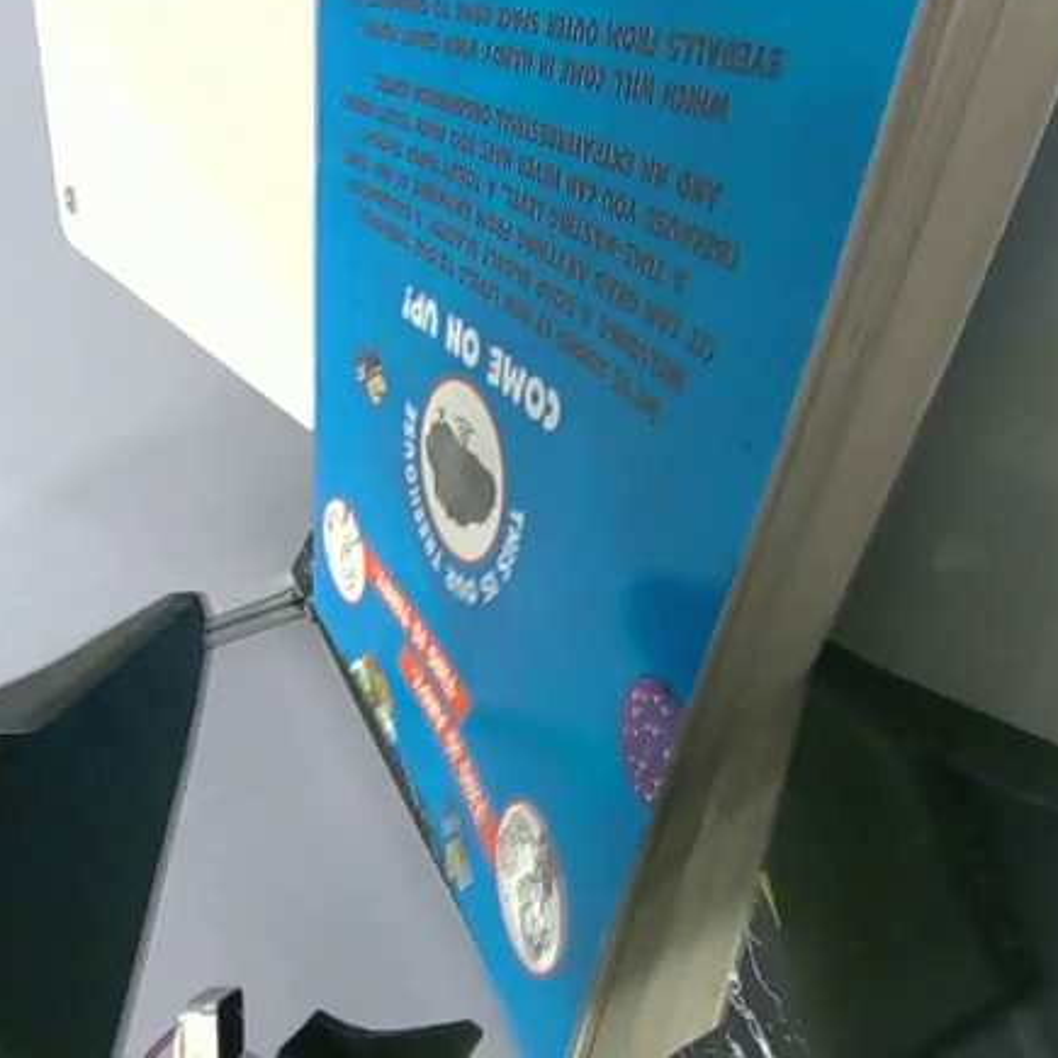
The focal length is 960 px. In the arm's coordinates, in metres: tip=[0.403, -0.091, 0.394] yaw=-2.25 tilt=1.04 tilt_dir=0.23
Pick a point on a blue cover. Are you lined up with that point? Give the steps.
Blue cover: pixel (601, 103)
Spot straight below the gripper: (472, 604)
Gap right in the image ≈ 0.028 m
Gap up in the image ≈ 0.072 m
Image right, in the arm's axes = (cos(yaw), sin(yaw)) = (cos(-2.25), sin(-2.25)) = (-0.628, -0.778)
Image up, in the arm's axes = (-sin(yaw), cos(yaw)) = (0.778, -0.628)
Move = gap right * image right + gap up * image up = 0.028 * (-0.628, -0.778) + 0.072 * (0.778, -0.628) = (0.038, -0.067) m
Target = tip + move = (0.403, -0.091) + (0.038, -0.067) = (0.441, -0.158) m
Length of the move = sqrt(0.038^2 + (-0.067)^2) = 0.077 m
Lined up (within 0.02 m)? 0.077 >= 0.02, so no
